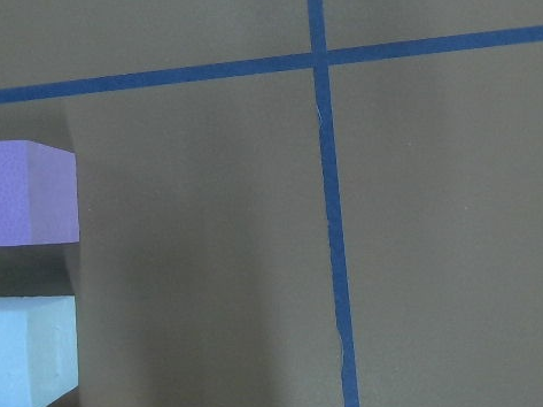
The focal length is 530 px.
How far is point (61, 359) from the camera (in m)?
0.341
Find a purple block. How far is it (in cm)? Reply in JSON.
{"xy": [0, 193], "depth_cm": 30.4}
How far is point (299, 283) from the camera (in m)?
0.353
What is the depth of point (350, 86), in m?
0.352
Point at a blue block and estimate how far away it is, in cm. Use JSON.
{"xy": [6, 360], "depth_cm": 30.2}
